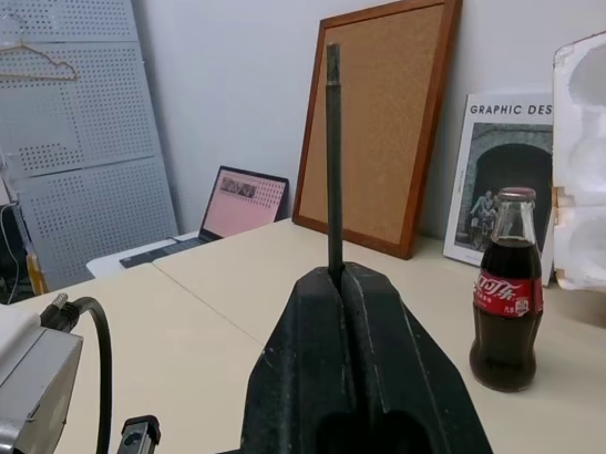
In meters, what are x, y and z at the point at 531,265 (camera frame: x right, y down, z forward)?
(0.185, 0.031, 0.357)

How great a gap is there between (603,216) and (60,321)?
48.0 centimetres

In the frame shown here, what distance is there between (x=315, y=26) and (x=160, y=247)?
742mm

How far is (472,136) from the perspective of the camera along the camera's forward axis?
0.636 m

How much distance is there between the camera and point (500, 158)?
60.6 cm

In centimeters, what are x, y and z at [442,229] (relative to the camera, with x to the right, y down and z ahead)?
(23.4, 0.5, 74.0)

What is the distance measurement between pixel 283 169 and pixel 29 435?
38.25 inches

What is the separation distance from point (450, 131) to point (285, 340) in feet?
2.259

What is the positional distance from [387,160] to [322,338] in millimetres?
672

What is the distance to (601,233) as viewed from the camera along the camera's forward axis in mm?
439

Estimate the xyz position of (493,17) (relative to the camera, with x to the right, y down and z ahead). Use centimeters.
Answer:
(26.1, -28.8, 61.1)

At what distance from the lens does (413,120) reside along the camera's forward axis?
0.680 meters

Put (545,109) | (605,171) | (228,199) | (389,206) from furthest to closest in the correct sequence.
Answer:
(228,199) > (389,206) > (545,109) > (605,171)

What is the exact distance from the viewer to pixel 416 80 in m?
0.677

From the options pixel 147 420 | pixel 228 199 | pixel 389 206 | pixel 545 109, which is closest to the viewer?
pixel 147 420

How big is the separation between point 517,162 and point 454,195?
0.101 meters

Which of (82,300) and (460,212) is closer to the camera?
(82,300)

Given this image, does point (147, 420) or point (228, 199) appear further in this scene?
point (228, 199)

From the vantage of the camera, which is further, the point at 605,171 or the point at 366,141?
the point at 366,141

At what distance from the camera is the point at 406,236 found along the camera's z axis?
680 millimetres

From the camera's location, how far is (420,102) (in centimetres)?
67.2

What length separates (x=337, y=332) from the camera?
2.73 inches

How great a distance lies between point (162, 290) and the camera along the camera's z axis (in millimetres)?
639
